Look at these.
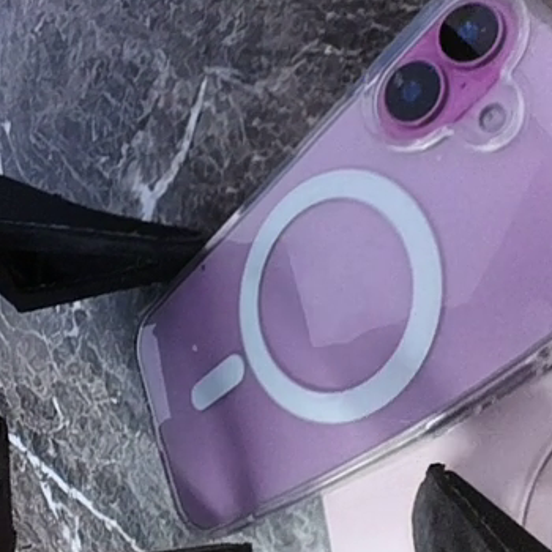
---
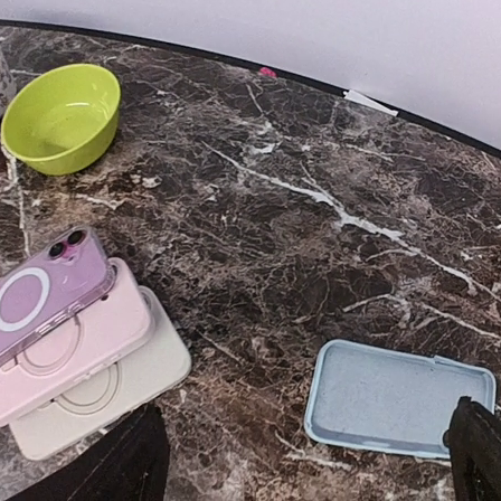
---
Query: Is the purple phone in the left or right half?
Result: left
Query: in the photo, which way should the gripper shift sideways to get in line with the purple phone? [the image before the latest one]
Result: right
